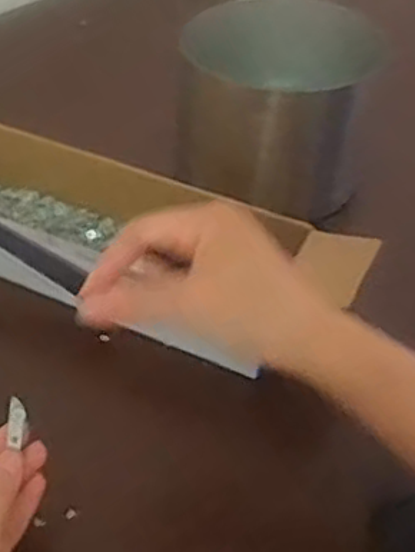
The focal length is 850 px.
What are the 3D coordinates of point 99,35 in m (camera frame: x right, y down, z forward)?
(-0.116, -0.260, 0.900)

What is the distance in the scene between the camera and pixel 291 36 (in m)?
0.723

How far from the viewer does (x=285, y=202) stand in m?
0.679

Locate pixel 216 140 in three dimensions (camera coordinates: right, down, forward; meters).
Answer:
(0.007, -0.105, 0.661)

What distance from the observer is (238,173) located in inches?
26.39

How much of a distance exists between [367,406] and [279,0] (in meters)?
0.408

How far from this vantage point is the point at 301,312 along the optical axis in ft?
1.379

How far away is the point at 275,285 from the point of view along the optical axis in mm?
424

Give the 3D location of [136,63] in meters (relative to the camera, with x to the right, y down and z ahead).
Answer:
(-0.077, -0.232, 0.916)

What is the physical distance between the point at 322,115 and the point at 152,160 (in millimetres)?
360

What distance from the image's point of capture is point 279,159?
0.656 metres

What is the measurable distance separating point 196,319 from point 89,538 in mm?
145

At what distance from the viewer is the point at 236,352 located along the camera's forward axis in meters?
0.425

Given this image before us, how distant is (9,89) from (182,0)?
20.8 centimetres

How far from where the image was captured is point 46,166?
25.57 inches

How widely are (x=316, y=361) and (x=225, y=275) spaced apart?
0.197ft

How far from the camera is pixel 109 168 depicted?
627 millimetres
